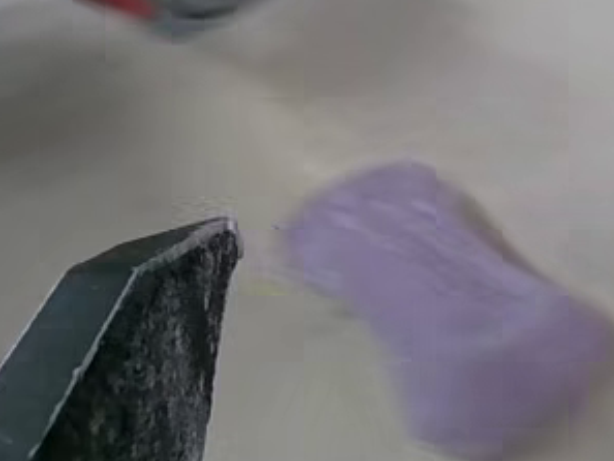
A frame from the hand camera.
<question>the depth at point (251, 114) (inches)?</question>
<answer>The depth is 11.2 in.</answer>
<question>Tell me the distance between point (428, 402) and point (532, 298). (Unit: inches)</question>
<answer>Estimated: 1.6 in.</answer>
<question>Between point (402, 408) and point (275, 265), what's closest to the camera?</question>
<answer>Point (402, 408).</answer>
<question>how far is point (275, 265) from point (125, 391) in real life
(Unit: inches)</question>
<answer>I'd say 5.8 in.</answer>
